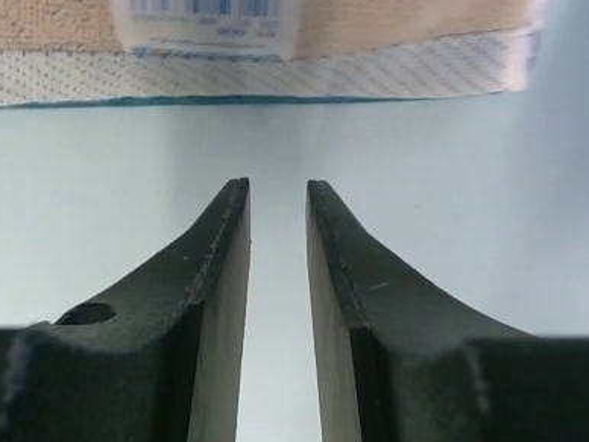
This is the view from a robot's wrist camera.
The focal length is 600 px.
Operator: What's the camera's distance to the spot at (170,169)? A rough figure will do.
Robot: Estimated at 16 cm.
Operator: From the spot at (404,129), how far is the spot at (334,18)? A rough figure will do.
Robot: They're about 4 cm apart.
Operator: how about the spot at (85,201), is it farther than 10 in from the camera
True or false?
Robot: False.
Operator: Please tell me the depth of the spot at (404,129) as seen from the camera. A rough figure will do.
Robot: Roughly 17 cm from the viewpoint.
